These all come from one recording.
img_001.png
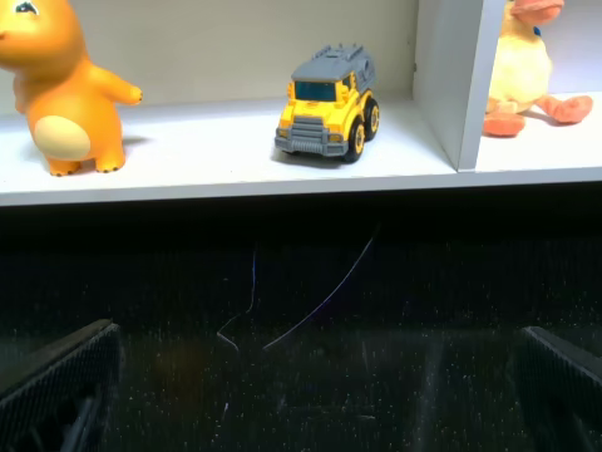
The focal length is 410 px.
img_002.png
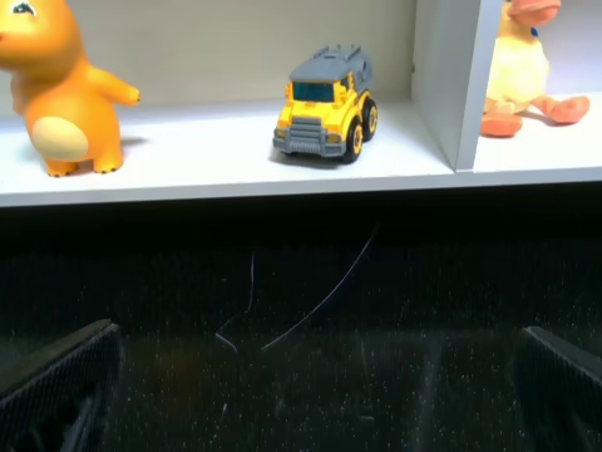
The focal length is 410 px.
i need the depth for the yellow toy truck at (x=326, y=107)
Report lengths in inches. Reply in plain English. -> The yellow toy truck at (x=326, y=107) sits 11.4 inches from the camera.
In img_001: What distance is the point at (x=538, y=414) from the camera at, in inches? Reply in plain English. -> From the lens, the point at (x=538, y=414) is about 3.4 inches away.
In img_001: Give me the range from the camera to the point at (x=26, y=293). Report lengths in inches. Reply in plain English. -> The camera is separated from the point at (x=26, y=293) by 14.1 inches.
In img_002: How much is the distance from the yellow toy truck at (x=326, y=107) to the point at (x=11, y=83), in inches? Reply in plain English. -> The yellow toy truck at (x=326, y=107) and the point at (x=11, y=83) are 9.0 inches apart.
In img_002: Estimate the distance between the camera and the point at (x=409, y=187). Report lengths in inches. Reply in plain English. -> The camera's distance to the point at (x=409, y=187) comes out to 11.6 inches.
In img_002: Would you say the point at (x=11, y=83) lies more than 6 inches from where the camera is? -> Yep.
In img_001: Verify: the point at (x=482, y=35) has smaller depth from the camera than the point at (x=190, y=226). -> Yep.
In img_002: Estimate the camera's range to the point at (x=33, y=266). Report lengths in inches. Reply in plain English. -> The camera is separated from the point at (x=33, y=266) by 15.4 inches.
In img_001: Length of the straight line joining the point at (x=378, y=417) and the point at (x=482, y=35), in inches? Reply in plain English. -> The vector from the point at (x=378, y=417) to the point at (x=482, y=35) has a length of 9.4 inches.
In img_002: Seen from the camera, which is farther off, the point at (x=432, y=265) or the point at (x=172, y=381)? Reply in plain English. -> Of the point at (x=432, y=265) and the point at (x=172, y=381), the one farther from the camera is the point at (x=432, y=265).
